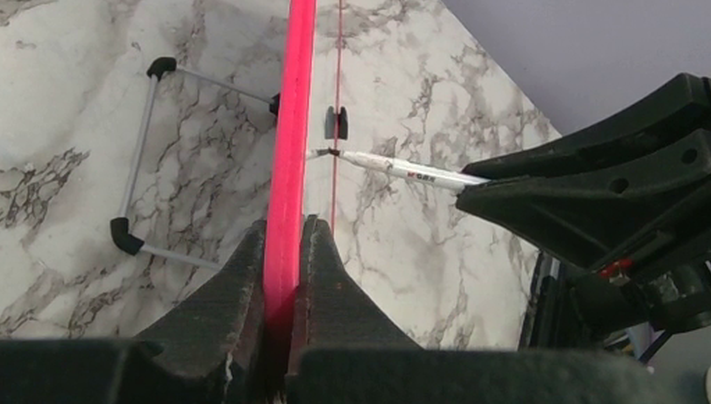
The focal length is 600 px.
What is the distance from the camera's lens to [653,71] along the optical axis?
2.583 ft

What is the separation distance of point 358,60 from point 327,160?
0.474 feet

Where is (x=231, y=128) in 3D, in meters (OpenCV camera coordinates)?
(-0.095, -0.056, 0.454)

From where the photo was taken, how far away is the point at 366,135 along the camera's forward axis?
55.9 centimetres

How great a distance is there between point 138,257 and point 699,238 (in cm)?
30.0

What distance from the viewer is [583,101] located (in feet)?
2.765

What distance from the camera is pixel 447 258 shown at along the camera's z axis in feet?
1.843

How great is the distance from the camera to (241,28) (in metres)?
0.509

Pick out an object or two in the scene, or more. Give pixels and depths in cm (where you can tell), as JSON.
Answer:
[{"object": "wire stand", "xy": [181, 163]}, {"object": "pink strip", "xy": [295, 96], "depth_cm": 12.0}]

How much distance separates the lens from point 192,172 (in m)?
0.414

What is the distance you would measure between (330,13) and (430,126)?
0.157 meters

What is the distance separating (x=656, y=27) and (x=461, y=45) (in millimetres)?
240

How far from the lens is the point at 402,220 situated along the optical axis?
54.1 centimetres

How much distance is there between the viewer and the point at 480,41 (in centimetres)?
84.9

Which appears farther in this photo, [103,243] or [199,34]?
[199,34]

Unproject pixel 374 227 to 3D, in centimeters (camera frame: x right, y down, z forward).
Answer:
(1.5, 2.1, 51.4)

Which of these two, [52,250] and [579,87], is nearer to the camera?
[52,250]
